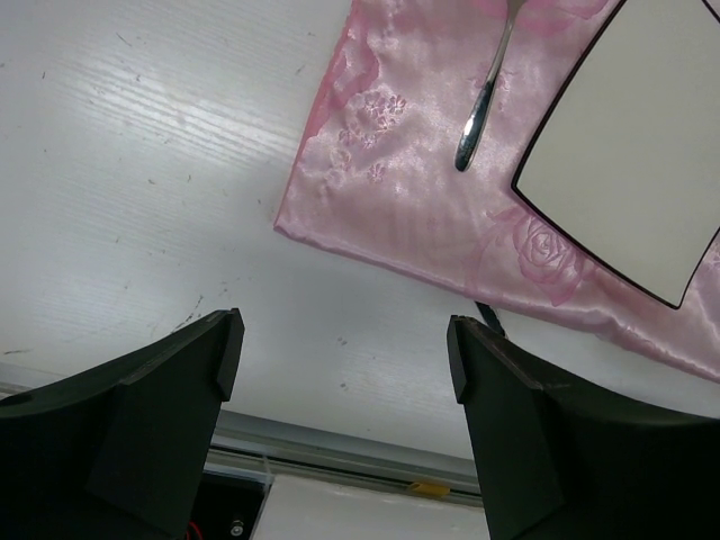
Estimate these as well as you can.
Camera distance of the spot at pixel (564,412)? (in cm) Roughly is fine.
7 centimeters, roughly.
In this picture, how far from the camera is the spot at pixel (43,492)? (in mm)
That's 64 millimeters.
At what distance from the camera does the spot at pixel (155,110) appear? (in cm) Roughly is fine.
30 centimeters or so.
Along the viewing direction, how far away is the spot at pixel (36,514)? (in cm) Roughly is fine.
Roughly 7 centimeters.
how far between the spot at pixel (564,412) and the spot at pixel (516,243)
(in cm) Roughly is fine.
Straight line: 33 centimeters.
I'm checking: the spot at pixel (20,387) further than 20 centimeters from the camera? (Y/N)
Y
